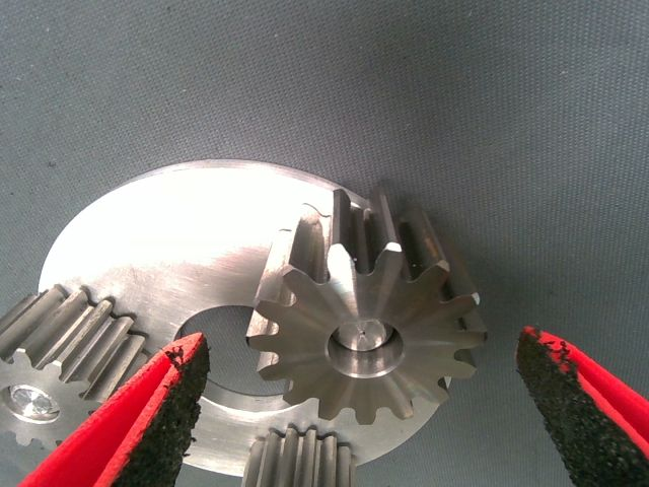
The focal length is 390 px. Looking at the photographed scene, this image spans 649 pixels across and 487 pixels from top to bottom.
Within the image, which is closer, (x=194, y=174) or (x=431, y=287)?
(x=431, y=287)

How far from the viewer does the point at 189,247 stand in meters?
0.11

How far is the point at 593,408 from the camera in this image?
0.07 meters

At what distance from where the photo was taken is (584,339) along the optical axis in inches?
5.19

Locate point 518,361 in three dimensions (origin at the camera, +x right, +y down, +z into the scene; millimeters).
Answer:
(48, 32, 99)

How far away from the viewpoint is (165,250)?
0.11 metres

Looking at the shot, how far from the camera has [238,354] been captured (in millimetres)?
138

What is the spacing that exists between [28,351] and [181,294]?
0.04 meters

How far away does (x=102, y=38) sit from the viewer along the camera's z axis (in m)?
0.09

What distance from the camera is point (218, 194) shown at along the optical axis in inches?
4.01

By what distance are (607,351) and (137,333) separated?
16.0cm

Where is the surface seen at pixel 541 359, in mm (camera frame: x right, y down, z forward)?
(47, 27, 86)

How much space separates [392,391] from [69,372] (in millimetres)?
84

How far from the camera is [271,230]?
106 mm

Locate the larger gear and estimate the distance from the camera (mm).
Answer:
(366, 320), 84 mm

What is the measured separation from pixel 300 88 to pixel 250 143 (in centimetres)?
1.9

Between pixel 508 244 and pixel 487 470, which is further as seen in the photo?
pixel 487 470
